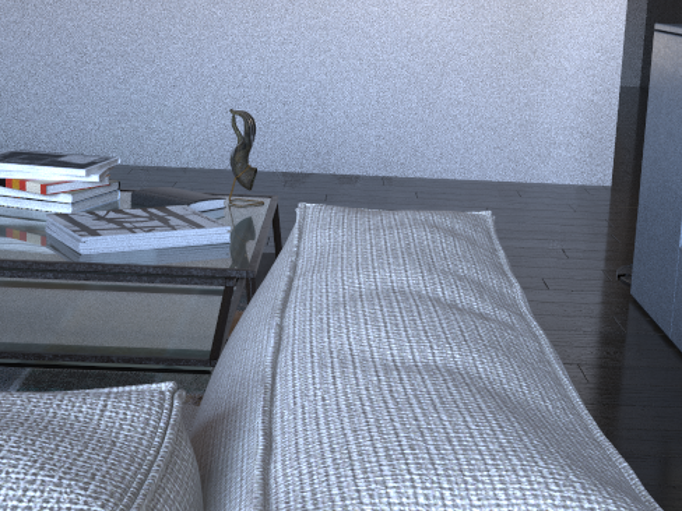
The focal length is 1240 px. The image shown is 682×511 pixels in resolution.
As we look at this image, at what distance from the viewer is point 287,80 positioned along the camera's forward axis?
577 centimetres

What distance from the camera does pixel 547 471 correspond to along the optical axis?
0.73m

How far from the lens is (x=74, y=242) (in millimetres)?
2347

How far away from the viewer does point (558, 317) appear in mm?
3554

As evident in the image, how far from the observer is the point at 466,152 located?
5845mm

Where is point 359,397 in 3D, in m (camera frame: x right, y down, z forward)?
(0.01, 0.10, 0.87)

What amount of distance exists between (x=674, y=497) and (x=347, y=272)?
1.34 metres

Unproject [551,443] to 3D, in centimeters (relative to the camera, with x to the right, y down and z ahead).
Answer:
(14, 12, 80)

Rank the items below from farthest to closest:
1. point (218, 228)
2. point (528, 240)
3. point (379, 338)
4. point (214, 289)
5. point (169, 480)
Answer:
point (528, 240) → point (214, 289) → point (218, 228) → point (379, 338) → point (169, 480)

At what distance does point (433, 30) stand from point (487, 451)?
5.10 m

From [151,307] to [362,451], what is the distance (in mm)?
2047

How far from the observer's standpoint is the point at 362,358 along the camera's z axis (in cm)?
97

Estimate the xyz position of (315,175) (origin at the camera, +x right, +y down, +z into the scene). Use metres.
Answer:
(-0.12, -0.38, 5.81)

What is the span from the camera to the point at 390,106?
5797mm

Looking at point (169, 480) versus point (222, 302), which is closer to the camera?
point (169, 480)

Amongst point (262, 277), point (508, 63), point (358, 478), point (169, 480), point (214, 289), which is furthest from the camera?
point (508, 63)

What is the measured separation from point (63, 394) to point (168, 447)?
4.1 inches

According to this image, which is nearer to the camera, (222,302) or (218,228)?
(222,302)

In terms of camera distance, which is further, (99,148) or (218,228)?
(99,148)

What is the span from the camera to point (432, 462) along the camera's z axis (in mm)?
738

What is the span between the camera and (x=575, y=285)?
3933mm

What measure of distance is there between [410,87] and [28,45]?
69.9 inches

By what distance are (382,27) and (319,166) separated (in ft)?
2.36
